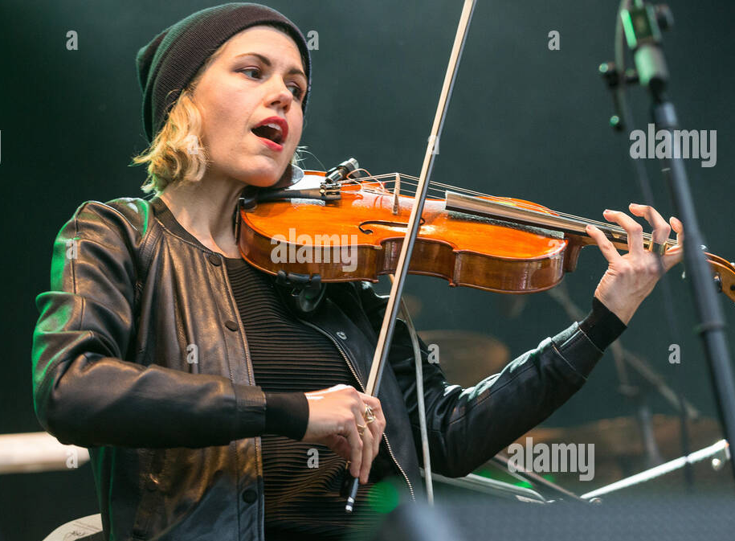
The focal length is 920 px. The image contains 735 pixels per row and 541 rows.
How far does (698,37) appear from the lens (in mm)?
3554

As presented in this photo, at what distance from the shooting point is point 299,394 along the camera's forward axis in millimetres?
1545

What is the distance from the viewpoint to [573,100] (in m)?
3.62

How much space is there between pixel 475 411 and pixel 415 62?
1.90 m

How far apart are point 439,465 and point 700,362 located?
2.12 meters

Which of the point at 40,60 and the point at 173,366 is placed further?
the point at 40,60

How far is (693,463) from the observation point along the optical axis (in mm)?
2668

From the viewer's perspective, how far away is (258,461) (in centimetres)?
163

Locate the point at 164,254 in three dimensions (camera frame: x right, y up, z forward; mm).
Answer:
(-402, 32, 1807)

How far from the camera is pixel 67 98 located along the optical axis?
11.3ft

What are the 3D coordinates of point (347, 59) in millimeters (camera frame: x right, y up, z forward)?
(-78, 802, 3533)

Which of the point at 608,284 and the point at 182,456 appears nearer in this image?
the point at 182,456

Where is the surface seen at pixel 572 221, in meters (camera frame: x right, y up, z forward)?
(0.45, 0.11, 2.05)

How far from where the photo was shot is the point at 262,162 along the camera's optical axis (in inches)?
76.0

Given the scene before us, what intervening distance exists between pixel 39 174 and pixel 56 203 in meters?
0.13

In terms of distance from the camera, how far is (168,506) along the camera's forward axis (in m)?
1.57

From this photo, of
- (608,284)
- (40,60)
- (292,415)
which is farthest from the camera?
(40,60)

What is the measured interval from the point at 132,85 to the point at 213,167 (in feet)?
5.64

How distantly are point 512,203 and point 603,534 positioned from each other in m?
1.26

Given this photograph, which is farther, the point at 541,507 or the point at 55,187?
the point at 55,187

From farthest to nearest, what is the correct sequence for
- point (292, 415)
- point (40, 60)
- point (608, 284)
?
point (40, 60), point (608, 284), point (292, 415)

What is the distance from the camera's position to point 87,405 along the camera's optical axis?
4.74 ft

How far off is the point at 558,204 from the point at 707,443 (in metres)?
1.13
